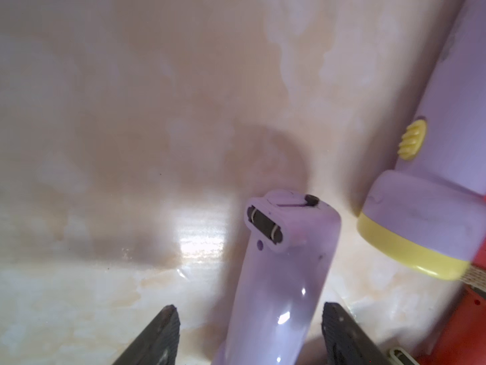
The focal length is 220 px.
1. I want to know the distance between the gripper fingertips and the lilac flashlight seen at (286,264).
3.4cm
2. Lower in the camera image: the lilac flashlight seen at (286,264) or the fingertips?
the fingertips
